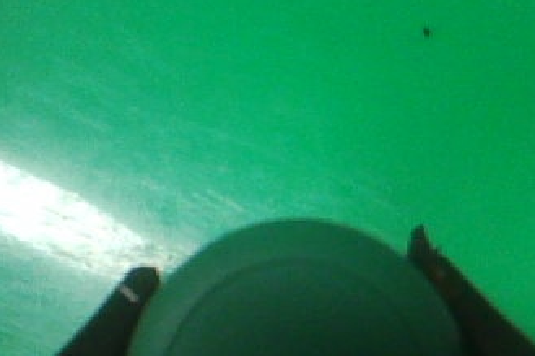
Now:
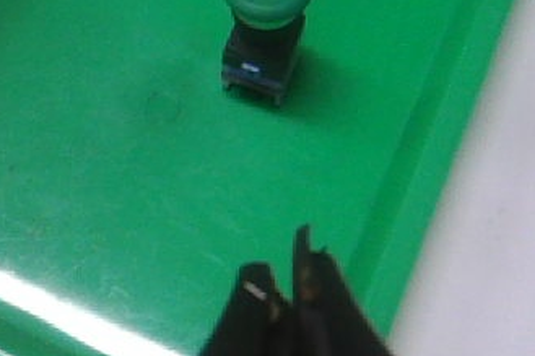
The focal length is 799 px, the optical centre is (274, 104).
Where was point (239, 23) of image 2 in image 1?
out of view
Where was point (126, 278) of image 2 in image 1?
out of view
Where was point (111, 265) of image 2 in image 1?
out of view
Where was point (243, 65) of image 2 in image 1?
out of view
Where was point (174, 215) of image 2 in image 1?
out of view
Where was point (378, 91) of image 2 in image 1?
out of view
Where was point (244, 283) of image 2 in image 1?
on the gripper
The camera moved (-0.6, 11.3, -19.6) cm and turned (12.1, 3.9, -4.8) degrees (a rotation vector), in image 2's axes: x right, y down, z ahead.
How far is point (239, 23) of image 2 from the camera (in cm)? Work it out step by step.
Same point in image 1: out of view, so can't triangulate
Depth ≈ 32.7 cm
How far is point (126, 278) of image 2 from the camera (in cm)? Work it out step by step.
Same point in image 1: out of view, so can't triangulate
Depth ≈ 33.0 cm
